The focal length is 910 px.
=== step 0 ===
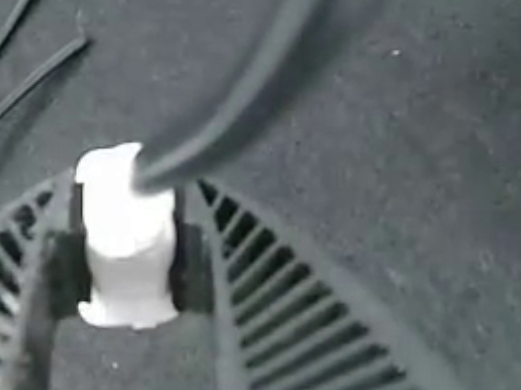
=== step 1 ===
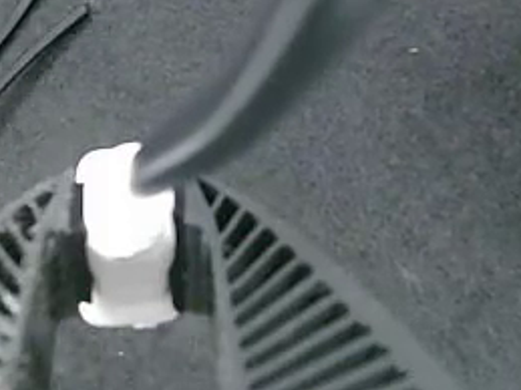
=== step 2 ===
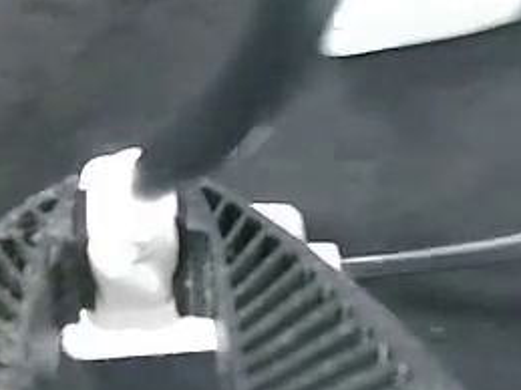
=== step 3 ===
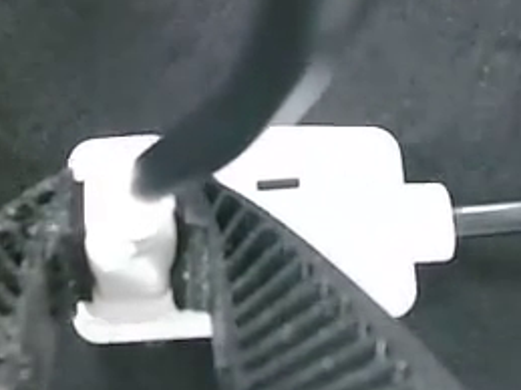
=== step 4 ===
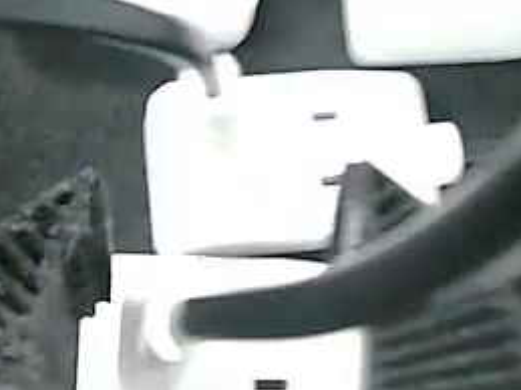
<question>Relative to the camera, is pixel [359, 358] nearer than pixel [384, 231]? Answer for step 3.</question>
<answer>Yep.</answer>
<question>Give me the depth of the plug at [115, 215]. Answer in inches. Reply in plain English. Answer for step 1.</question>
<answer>Roughly 4.9in from the viewpoint.</answer>
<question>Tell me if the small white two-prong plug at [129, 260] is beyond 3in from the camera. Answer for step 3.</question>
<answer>Yep.</answer>
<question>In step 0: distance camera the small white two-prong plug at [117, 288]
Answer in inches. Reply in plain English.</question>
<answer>Looks like 5.1in.</answer>
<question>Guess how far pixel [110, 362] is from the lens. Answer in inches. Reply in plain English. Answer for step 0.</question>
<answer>That's 9.4in.</answer>
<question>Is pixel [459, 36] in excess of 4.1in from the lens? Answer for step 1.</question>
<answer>Yep.</answer>
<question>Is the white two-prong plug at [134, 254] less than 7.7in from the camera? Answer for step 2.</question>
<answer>Yep.</answer>
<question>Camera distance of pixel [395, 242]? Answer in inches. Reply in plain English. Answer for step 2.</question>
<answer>Approximately 8.3in.</answer>
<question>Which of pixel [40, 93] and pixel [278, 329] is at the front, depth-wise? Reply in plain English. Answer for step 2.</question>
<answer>Pixel [278, 329] is closest.</answer>
